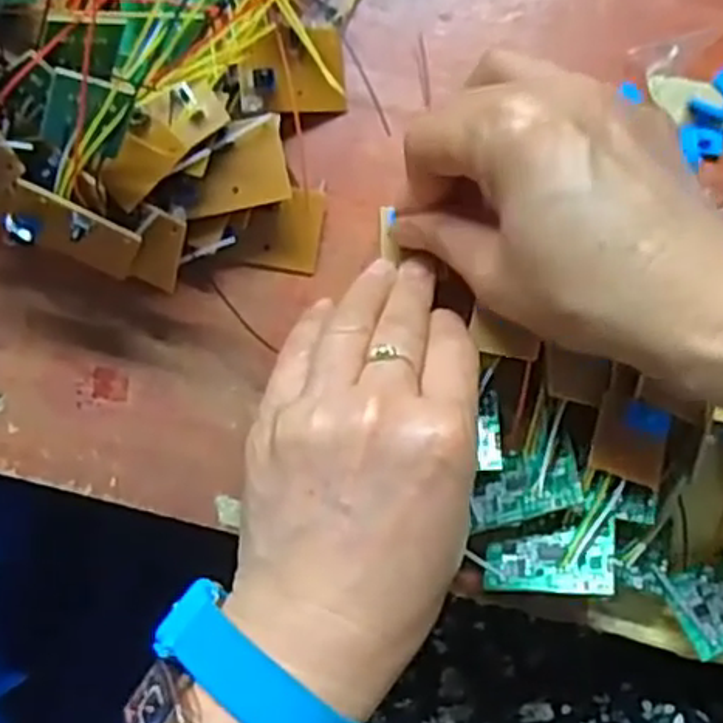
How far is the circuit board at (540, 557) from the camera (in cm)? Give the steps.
Edges: (485, 557), (615, 557)
Physical size: about 4.5 cm
Size in pixels = 615 - 485 = 130 px
Focal length: about 920 px
Depth = focal length * physical size / size in pixels = 920 * 4.5 / 130 = 31.8 cm
